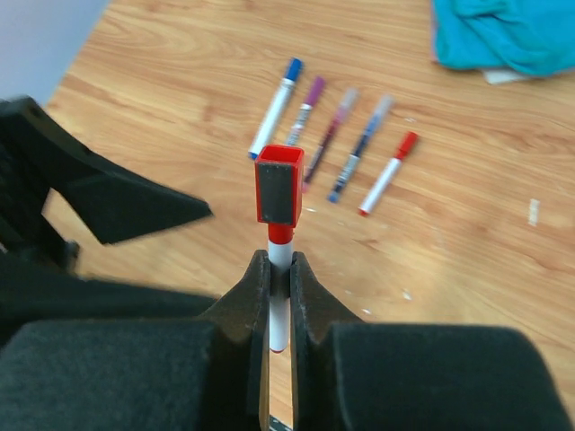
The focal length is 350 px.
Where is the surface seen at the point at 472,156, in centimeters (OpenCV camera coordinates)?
(19.6, -5.9, 36.4)

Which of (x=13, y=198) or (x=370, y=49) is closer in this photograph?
(x=13, y=198)

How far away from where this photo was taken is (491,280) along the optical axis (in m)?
0.328

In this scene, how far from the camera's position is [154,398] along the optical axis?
3.0 cm

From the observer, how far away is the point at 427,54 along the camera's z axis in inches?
16.20

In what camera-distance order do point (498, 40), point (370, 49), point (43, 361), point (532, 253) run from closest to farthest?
1. point (43, 361)
2. point (532, 253)
3. point (498, 40)
4. point (370, 49)

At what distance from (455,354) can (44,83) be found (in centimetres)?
78.5

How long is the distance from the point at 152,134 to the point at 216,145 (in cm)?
11.1

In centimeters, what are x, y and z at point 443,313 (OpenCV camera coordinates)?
(15.1, 9.6, 33.2)

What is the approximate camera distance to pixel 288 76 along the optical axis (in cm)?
44.5

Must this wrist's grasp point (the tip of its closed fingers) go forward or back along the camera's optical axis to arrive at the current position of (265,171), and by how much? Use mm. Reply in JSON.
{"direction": "back", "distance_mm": 45}

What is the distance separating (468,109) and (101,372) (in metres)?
0.430

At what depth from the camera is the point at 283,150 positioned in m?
0.108

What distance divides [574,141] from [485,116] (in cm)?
8.3

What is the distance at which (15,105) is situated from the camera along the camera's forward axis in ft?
0.573

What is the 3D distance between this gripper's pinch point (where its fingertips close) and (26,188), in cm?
13.3

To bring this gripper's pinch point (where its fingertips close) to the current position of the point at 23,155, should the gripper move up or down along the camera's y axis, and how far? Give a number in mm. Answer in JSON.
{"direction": "up", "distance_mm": 50}

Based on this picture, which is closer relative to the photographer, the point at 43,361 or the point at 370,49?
the point at 43,361

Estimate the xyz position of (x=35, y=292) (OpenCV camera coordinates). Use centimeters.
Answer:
(-9.2, 2.9, 12.7)

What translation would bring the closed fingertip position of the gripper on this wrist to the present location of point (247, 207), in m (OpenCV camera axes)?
(-0.039, -0.026, 0.277)

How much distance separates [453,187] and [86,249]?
47.3 centimetres

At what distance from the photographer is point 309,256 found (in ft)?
1.267

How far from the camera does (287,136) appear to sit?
436 millimetres

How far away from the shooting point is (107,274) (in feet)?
1.511

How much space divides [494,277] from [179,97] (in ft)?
1.508

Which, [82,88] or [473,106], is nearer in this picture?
[473,106]

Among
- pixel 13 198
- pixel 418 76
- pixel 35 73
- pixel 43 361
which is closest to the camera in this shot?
pixel 43 361
